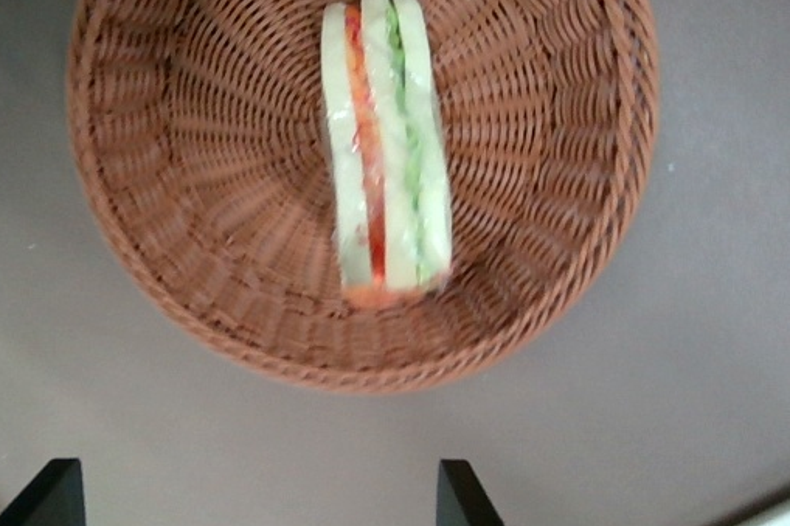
Prompt: What direction, left or right, puts the gripper in line with the reddish-brown wicker basket at x=199, y=128?
Response: left

Prompt: which way to nudge the arm for the sandwich at x=384, y=151, left or right
Response: right

Prompt: From the gripper's perspective, how far above or below its aim is the sandwich at x=384, y=151? I need it in millimetres.
Response: 88 mm up

